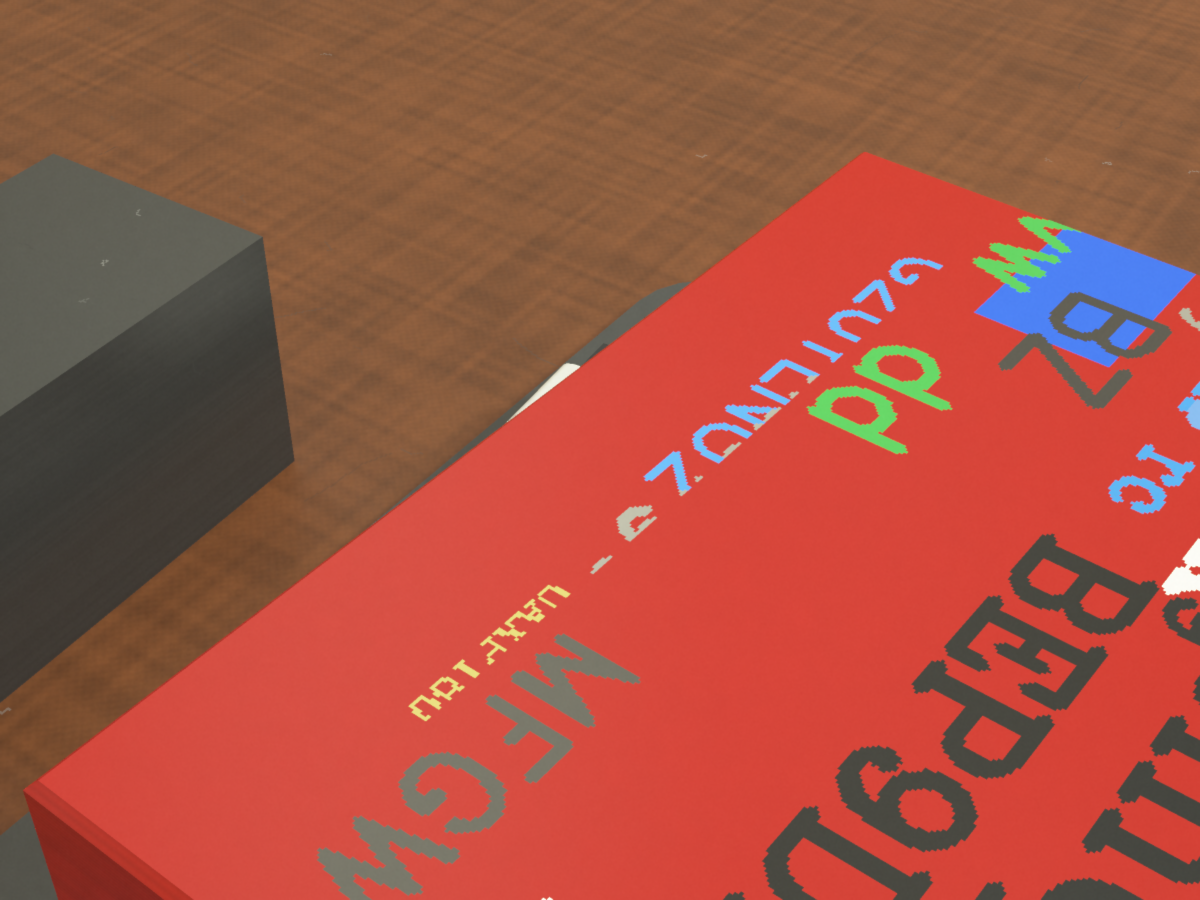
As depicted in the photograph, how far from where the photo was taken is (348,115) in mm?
358

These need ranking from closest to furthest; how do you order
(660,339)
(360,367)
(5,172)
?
(660,339)
(360,367)
(5,172)

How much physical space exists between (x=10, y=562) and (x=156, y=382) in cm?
3.1

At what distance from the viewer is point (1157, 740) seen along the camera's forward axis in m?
0.12

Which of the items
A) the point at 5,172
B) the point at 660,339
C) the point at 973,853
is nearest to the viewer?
the point at 973,853

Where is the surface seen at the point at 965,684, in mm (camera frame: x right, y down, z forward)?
(25, 16, 119)

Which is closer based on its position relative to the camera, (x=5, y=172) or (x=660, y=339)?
(x=660, y=339)

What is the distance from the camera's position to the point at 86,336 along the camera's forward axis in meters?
0.23

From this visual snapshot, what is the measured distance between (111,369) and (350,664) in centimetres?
12.3

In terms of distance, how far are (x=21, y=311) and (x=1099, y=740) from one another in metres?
0.17

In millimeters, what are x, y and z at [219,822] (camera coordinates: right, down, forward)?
(-24, 23, 110)

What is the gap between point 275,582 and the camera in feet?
0.83

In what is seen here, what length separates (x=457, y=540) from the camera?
0.13m

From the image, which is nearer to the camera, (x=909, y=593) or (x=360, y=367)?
(x=909, y=593)

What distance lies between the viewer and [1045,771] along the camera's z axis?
11.3 centimetres

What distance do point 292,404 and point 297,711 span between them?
0.568 ft

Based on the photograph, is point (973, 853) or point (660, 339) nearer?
point (973, 853)

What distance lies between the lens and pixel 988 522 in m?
0.13

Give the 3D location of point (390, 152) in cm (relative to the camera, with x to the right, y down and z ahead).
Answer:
(-4.1, -5.9, 34.7)

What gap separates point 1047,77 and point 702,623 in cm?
27.9

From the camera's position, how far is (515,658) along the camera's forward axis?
0.12 metres

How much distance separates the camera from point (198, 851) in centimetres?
10.8
